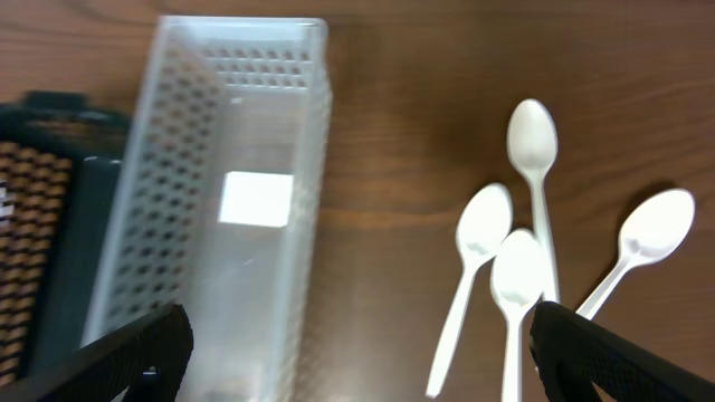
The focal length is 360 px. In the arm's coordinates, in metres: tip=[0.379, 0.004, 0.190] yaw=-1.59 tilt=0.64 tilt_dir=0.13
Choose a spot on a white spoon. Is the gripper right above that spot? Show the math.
White spoon: at (656, 225)
Going straight down, the gripper lands at: (382, 294)
Error right in the image ≈ 0.207 m
Error up in the image ≈ 0.052 m
Image right, in the arm's axes = (cos(yaw), sin(yaw)) = (cos(-1.59), sin(-1.59)) = (-0.019, -1.000)
Image up, in the arm's axes = (-sin(yaw), cos(yaw)) = (1.000, -0.019)
Move = error right · image right + error up · image up = 0.207 · (-0.019, -1.000) + 0.052 · (1.000, -0.019) = (0.048, -0.208) m
Target = tip + move = (0.379, 0.004) + (0.048, -0.208) = (0.427, -0.204) m
Length of the move = √(0.048² + (-0.208)²) = 0.213 m
Lined up (within 0.02 m)? 0.213 ≥ 0.02, so no
